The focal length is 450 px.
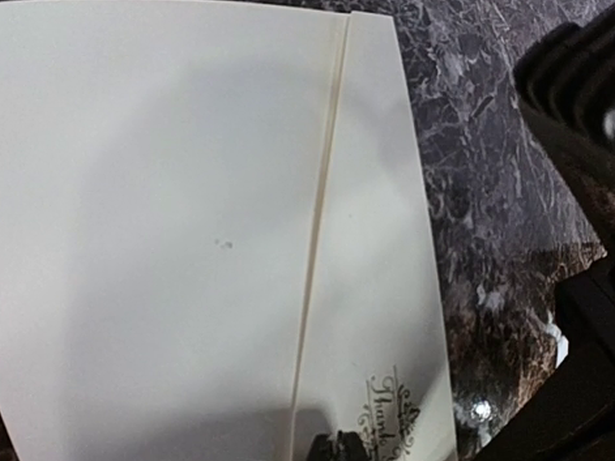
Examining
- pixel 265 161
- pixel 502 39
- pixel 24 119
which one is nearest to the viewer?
pixel 24 119

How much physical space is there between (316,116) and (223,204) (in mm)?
32

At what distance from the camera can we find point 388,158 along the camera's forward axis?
0.115 m

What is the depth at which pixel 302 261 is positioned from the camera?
97 mm

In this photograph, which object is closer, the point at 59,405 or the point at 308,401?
the point at 59,405

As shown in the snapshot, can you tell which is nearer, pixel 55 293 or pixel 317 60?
pixel 55 293

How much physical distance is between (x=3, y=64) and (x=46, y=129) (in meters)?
0.016

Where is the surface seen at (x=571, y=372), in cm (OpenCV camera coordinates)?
(6.1, 3.4, 8.9)

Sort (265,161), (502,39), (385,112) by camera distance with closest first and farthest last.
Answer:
(265,161) → (385,112) → (502,39)

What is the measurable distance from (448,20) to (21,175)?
0.137m

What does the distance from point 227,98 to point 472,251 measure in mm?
89

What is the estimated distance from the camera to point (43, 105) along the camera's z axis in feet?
0.227

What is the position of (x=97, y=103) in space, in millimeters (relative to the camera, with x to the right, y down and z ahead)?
(-39, -23, 75)

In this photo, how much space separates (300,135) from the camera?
10.0 cm

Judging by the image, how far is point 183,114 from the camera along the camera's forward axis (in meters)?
0.084

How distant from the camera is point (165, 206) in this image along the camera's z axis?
8.1 centimetres

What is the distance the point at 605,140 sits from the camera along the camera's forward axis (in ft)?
0.124

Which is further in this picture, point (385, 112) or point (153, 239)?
point (385, 112)

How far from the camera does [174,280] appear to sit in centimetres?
8.2

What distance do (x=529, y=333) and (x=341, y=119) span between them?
0.113 m

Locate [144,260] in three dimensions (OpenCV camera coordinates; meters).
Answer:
(-0.030, 0.006, 0.079)

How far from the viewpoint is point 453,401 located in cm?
12.7

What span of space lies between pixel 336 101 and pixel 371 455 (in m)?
0.090
